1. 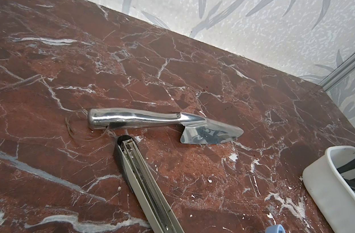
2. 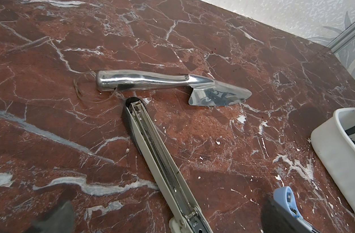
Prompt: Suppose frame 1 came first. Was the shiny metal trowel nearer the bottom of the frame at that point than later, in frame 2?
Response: Yes

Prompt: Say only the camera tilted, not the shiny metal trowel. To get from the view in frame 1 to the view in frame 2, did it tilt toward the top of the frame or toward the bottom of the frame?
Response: Toward the bottom of the frame

